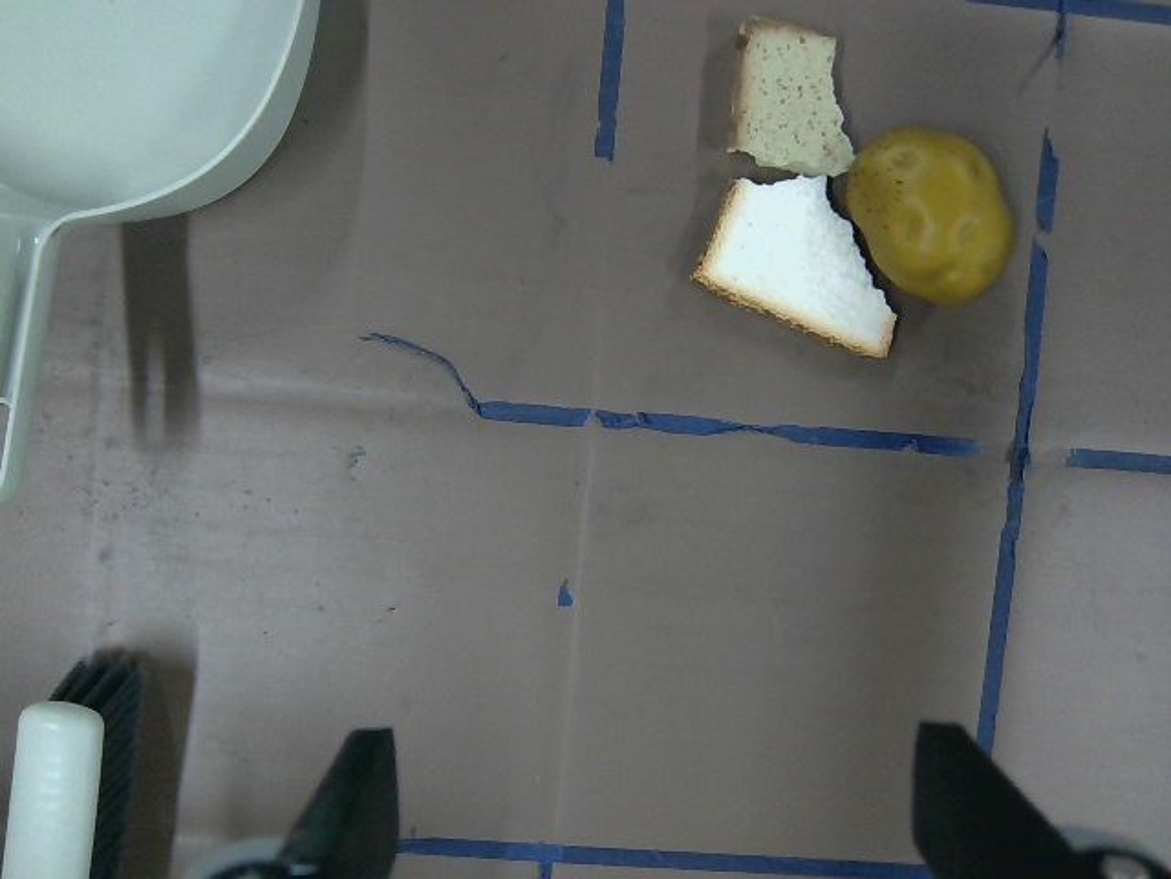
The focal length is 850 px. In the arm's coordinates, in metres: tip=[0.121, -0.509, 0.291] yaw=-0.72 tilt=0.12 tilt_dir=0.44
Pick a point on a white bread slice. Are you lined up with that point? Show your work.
White bread slice: at (782, 257)
Going straight down, the gripper lands at: (588, 547)
Offset right in the image: about 0.101 m
Offset up in the image: about 0.149 m
Image right, in the arm's axes = (cos(yaw), sin(yaw)) = (cos(-0.72), sin(-0.72)) = (0.752, -0.659)
Image up, in the arm's axes = (-sin(yaw), cos(yaw)) = (0.659, 0.752)
Move = offset right * image right + offset up * image up = 0.101 * (0.752, -0.659) + 0.149 * (0.659, 0.752) = (0.174, 0.045) m
New position = tip + move = (0.121, -0.509) + (0.174, 0.045) = (0.295, -0.464) m
Distance to move = sqrt(0.174^2 + 0.045^2) = 0.180 m
Lined up (within 0.02 m)? 0.180 >= 0.02, so no
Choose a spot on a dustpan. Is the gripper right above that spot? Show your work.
Dustpan: at (143, 108)
Going straight down, the gripper lands at: (588, 547)
Offset right in the image: about -0.221 m
Offset up in the image: about 0.229 m
Image right, in the arm's axes = (cos(yaw), sin(yaw)) = (cos(-0.72), sin(-0.72)) = (0.752, -0.659)
Image up, in the arm's axes = (-sin(yaw), cos(yaw)) = (0.659, 0.752)
Move = offset right * image right + offset up * image up = -0.221 * (0.752, -0.659) + 0.229 * (0.659, 0.752) = (-0.015, 0.318) m
New position = tip + move = (0.121, -0.509) + (-0.015, 0.318) = (0.106, -0.191) m
Distance to move = sqrt((-0.015)^2 + 0.318^2) = 0.318 m
Lined up (within 0.02 m)? 0.318 >= 0.02, so no
